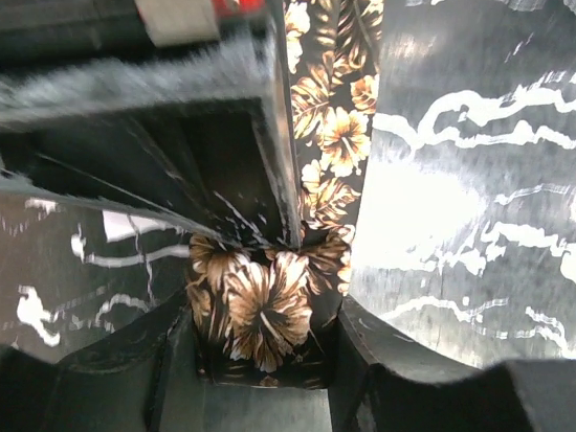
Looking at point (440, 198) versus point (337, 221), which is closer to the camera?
point (337, 221)

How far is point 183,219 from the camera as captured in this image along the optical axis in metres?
0.10

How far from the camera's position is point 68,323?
0.15 meters

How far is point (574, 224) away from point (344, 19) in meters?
0.12

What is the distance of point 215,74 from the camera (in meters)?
0.06

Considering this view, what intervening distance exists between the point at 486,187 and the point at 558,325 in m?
0.06

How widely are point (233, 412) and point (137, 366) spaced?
0.10 metres

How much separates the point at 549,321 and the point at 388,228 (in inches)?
3.00

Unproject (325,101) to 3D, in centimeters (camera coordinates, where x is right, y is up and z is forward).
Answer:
(1.2, 3.6, 13.0)

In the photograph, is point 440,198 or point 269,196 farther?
point 440,198

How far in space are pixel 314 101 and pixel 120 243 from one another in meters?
0.09

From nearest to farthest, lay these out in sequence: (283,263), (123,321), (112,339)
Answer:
(112,339), (283,263), (123,321)

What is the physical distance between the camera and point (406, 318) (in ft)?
0.52

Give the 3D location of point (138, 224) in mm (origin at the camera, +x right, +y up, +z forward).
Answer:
(-55, -3, 150)

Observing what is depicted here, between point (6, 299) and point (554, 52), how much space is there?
0.23 metres

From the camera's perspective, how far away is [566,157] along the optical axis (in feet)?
0.54

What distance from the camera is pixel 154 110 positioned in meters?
0.06

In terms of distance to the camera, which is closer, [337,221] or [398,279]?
[337,221]

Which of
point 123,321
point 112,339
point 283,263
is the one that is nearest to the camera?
point 112,339

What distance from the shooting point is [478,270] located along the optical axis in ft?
0.53

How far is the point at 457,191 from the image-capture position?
0.16 metres

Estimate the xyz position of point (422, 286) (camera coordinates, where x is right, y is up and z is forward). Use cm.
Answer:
(5.2, -2.7, 15.9)

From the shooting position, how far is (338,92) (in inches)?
5.14
